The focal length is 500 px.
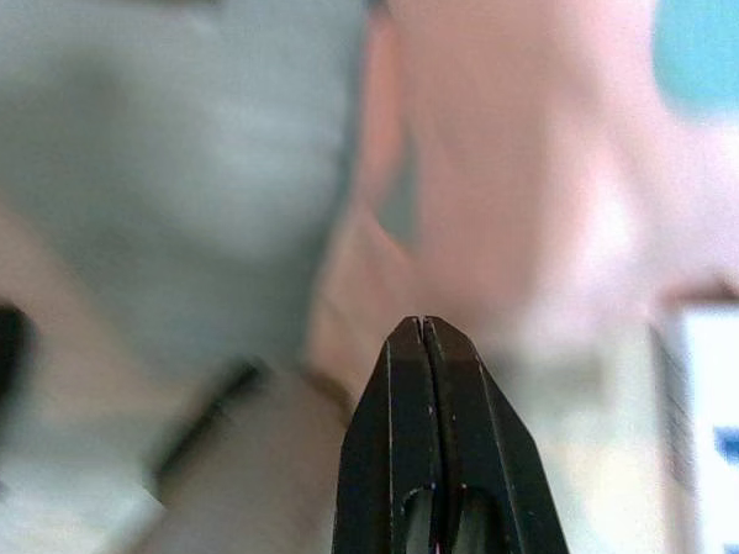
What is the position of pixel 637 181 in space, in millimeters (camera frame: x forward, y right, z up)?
(94, 51, 18)

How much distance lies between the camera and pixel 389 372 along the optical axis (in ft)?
0.259

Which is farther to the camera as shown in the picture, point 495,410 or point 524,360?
point 524,360

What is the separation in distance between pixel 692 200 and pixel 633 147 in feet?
0.053

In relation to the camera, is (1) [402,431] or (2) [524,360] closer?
(1) [402,431]

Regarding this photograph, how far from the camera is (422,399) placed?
3.00 inches

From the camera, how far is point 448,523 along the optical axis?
0.069 metres

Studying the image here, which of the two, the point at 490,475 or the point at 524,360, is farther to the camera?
the point at 524,360

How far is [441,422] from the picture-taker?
74mm

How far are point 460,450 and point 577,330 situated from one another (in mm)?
51

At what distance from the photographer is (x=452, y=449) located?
0.071 metres

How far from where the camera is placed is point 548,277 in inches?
4.06

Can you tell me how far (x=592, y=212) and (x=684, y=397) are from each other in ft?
0.148

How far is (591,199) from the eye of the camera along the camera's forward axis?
95 millimetres

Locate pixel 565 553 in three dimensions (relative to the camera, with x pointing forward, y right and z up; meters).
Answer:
(0.058, 0.023, -0.033)

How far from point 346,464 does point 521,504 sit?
0.076ft

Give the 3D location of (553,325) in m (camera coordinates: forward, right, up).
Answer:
(0.107, 0.040, -0.010)

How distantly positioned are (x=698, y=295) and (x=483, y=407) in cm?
5.8

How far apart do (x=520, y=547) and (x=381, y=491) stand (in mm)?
18

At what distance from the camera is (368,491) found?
0.205ft

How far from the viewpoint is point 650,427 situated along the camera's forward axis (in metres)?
0.107
